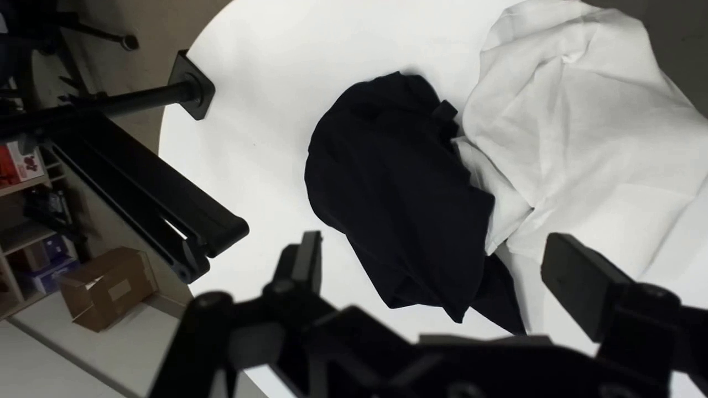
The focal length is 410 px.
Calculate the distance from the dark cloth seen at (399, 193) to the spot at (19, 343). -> approx. 3334 millimeters
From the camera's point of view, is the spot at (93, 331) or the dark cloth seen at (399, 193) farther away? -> the spot at (93, 331)
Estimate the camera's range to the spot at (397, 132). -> approx. 431 millimeters
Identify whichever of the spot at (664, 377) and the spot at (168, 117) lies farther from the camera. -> the spot at (168, 117)
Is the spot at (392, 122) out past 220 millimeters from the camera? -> yes
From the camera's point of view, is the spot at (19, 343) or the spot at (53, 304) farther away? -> the spot at (53, 304)
